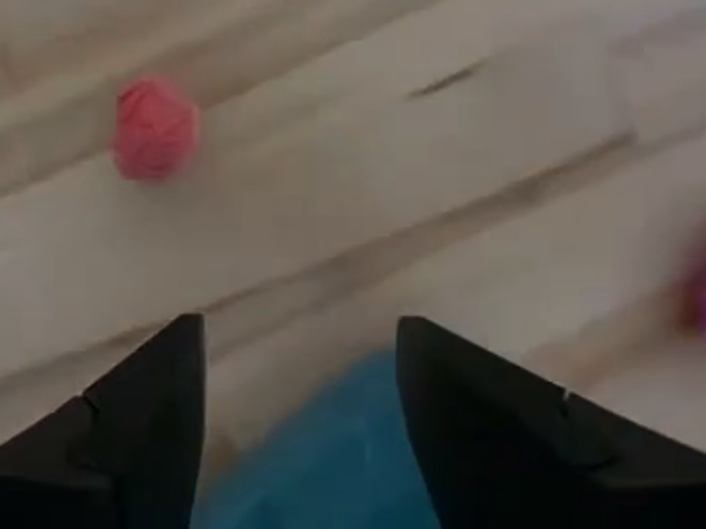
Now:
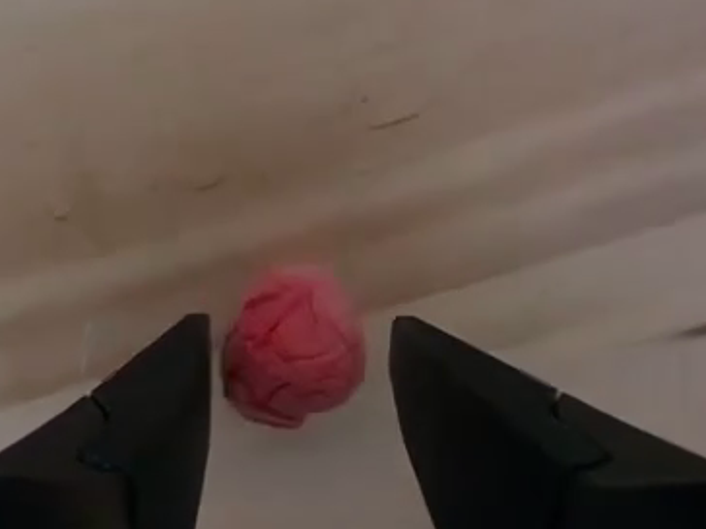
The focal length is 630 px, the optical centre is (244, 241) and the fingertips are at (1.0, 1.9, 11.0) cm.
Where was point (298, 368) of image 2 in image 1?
[153, 131]
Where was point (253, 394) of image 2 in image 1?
[127, 157]
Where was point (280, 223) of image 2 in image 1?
[138, 52]
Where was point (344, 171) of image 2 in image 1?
[174, 11]
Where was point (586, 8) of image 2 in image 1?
out of view
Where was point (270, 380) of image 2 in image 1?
[136, 144]
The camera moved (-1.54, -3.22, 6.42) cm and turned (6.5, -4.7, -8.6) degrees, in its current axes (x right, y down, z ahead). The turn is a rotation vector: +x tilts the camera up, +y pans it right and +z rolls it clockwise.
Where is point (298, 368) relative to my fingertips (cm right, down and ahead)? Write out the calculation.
Same point in image 1: (153, 131)
Lens distortion: small
With the camera's turn undone = (153, 131) rotated by (-6.5, 4.7, 8.6) degrees = (218, 196)
Disparity in y = 196 - 368 = -172 px
Pixels from centre = 196 - 241 = -45 px
Depth = (focal length * move down - pixels from centre * move ahead) / disparity = (630 * (-3.22) - (-45) * 6.42) / (-172) = (-2028.6 - (-288.9)) / (-172) = -1739.7 / (-172) = 10.1 cm
Right of the camera = (x - centre x) * depth / focal length = (298 - 244) * 10.1 / 630 = 0.9 cm
Down from the camera = (y - centre y) * depth / focal length = (368 - 241) * 10.1 / 630 = 2.0 cm
Offset = (right, down, depth) - fingertips = (0.9, 2.0, 10.1) - (1.0, 1.9, 11.0) = (-0.1, 0.1, -0.9) cm
Is that point where the fingertips would close? yes
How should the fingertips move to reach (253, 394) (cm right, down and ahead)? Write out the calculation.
Same point in image 1: (127, 157)
Lens distortion: small
With the camera's turn undone = (127, 157) rotated by (-6.5, 4.7, 8.6) degrees = (189, 217)
Disparity in y = 217 - 394 = -177 px
Pixels from centre = 217 - 241 = -24 px
Depth = (focal length * move down - pixels from centre * move ahead) / disparity = (630 * (-3.22) - (-24) * 6.42) / (-177) = (-2028.6 - (-154.08)) / (-177) = -1874.52 / (-177) = 10.6 cm
Right of the camera = (x - centre x) * depth / focal length = (253 - 244) * 10.6 / 630 = 0.2 cm
Down from the camera = (y - centre y) * depth / focal length = (394 - 241) * 10.6 / 630 = 2.6 cm
Offset = (right, down, depth) - fingertips = (0.2, 2.6, 10.6) - (1.0, 1.9, 11.0) = (-0.8, 0.7, -0.4) cm
Is that point where the fingertips would close? yes
